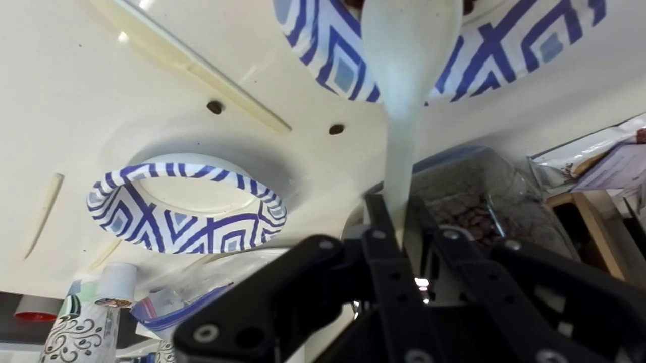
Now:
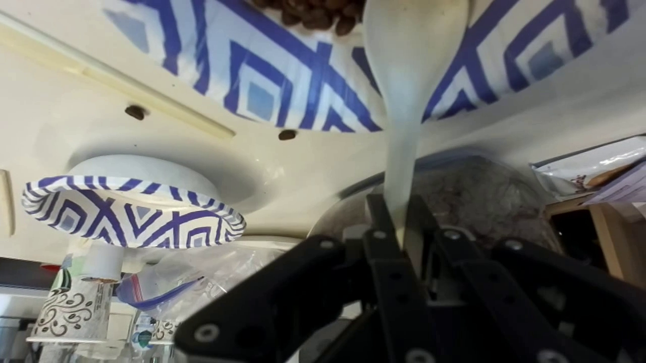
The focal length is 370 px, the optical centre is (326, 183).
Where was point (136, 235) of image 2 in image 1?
[173, 240]
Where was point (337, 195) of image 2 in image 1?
[361, 196]
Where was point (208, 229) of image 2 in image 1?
[242, 232]
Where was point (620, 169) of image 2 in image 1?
[599, 156]
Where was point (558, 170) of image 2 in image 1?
[551, 160]
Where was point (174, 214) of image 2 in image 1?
[209, 220]
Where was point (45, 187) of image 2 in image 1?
[126, 175]
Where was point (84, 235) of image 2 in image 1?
[128, 238]
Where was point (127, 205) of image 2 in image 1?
[166, 212]
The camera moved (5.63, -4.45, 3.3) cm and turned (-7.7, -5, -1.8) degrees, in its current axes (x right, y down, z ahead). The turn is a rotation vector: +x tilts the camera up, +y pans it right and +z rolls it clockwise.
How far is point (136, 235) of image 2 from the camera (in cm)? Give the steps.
In image 1: (173, 240)
Lens distortion: small
With the camera's turn undone = (173, 240) rotated by (7.7, 5, 1.8) degrees = (210, 185)
Parallax in x = 210 − 136 = 74 px
Pixels from centre = 210 − 326 = -116 px
Depth = (focal length × move right − pixels from centre × move ahead) ÷ parallax = (370 × 5.63 − (-116) × 3.3) ÷ 74 = (2083.1 − (-382.8)) ÷ 74 = 2465.9 ÷ 74 = 33.3 cm
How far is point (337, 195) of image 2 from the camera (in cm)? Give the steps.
In image 1: (361, 196)
Lens distortion: small
With the camera's turn undone = (361, 196) rotated by (7.7, 5, 1.8) degrees = (395, 148)
Parallax in x = 395 − 337 = 58 px
Pixels from centre = 395 − 326 = 69 px
Depth = (focal length × move right − pixels from centre × move ahead) ÷ parallax = (370 × 5.63 − 69 × 3.3) ÷ 58 = (2083.1 − 227.7) ÷ 58 = 1855.4 ÷ 58 = 32.0 cm
